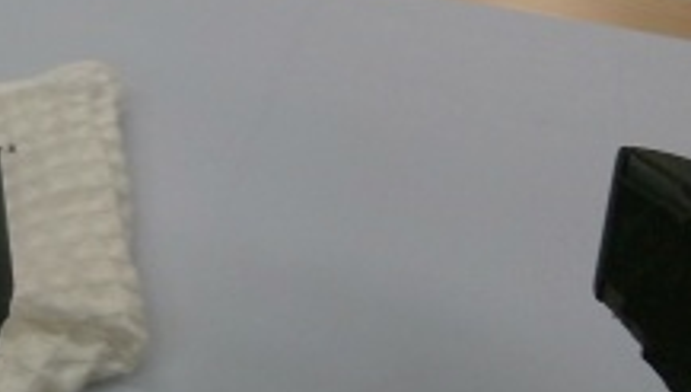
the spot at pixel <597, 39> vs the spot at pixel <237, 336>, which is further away The spot at pixel <597, 39>
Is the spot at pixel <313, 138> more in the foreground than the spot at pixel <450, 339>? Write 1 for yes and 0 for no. 0
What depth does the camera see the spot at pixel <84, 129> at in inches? 10.6 inches
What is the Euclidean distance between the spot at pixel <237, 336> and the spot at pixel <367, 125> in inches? 4.9 inches
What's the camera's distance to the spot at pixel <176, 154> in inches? 11.5 inches
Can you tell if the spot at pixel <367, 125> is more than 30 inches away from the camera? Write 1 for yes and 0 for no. 0
